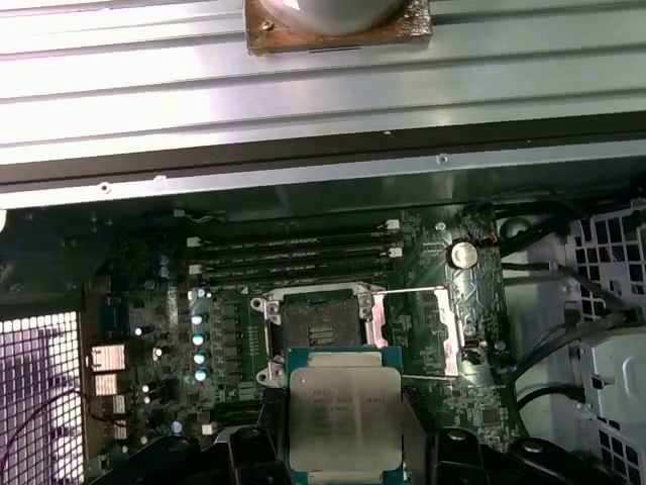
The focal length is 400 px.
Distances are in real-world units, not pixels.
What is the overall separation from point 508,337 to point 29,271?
0.31 m

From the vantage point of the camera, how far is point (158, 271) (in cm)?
30.6

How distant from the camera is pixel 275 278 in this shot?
0.31m

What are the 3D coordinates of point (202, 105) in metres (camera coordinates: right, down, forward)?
(-0.101, -0.120, 0.340)

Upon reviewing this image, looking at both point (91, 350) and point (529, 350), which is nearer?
point (91, 350)

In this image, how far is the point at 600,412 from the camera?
222mm

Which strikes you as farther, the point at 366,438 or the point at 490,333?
the point at 490,333

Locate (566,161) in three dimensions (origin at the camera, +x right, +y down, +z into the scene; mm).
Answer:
(100, -35, 161)

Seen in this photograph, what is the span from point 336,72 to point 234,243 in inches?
6.71

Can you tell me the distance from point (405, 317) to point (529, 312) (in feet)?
0.34

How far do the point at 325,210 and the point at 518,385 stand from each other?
205mm

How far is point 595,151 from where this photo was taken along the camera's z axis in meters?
0.16

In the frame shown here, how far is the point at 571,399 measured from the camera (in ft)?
1.02

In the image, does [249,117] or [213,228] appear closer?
[213,228]

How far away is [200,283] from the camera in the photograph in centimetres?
29.3

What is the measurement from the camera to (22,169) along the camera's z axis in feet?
0.53

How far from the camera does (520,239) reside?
1.041ft

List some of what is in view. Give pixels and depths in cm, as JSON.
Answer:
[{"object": "cpu cover", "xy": [416, 328], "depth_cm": 30.5}]
